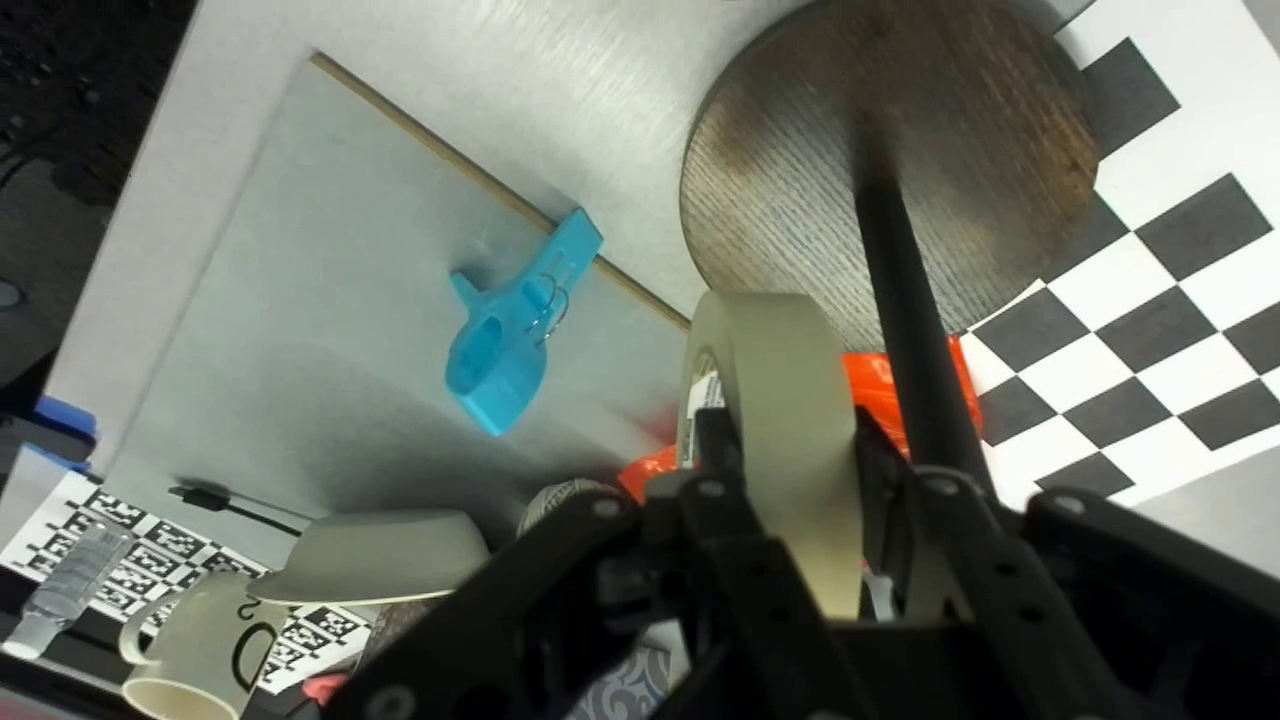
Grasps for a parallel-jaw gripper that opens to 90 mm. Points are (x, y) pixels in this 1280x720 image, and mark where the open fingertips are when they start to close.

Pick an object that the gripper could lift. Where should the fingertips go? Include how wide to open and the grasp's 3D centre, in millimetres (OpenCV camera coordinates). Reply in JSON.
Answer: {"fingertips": [[429, 317], [557, 409]], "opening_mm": 67, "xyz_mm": [-61, 2, 306]}

